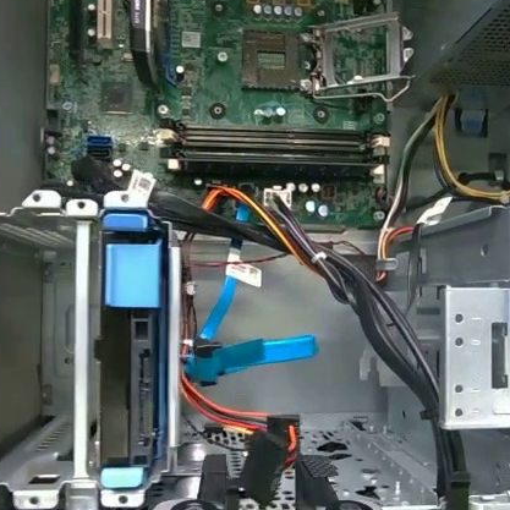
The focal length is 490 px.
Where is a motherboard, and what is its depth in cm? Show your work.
Position in the image: (188, 88)
Edge pixels: (48, 110), (388, 110)
Span in pixels = 388 - 48 = 340 px
Real span ≈ 24.0 cm
Distance from the camera = focal length · real span / span in pixels = 490 · 24.0 / 340 = 34.6 cm
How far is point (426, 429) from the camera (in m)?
0.296
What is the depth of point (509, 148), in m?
0.372
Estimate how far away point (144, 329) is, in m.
0.207
